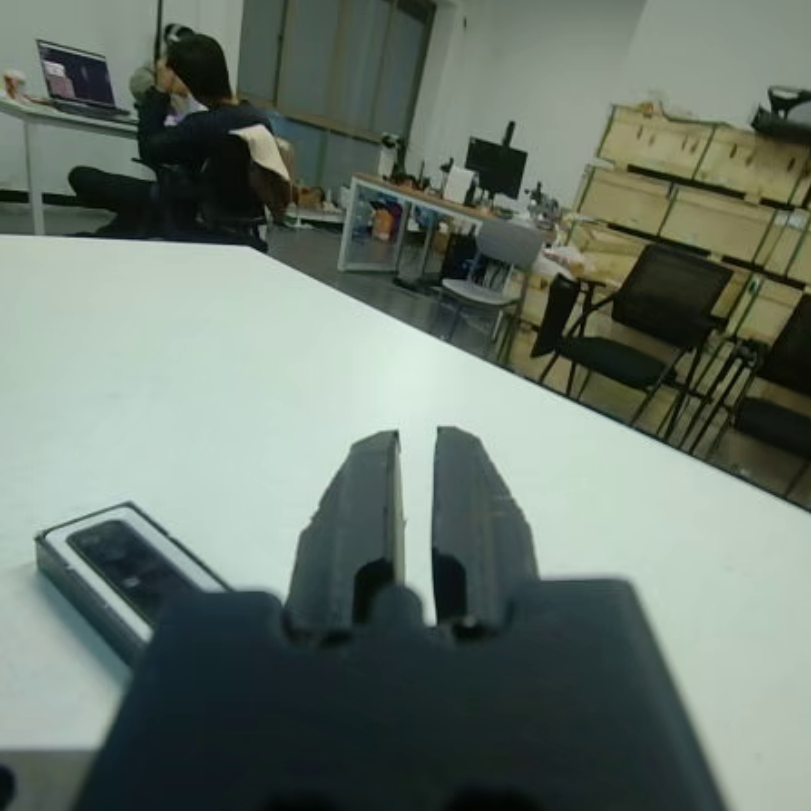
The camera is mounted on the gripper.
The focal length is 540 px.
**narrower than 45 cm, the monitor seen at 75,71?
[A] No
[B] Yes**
B

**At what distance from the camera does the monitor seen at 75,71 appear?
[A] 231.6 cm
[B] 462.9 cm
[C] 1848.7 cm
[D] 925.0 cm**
A

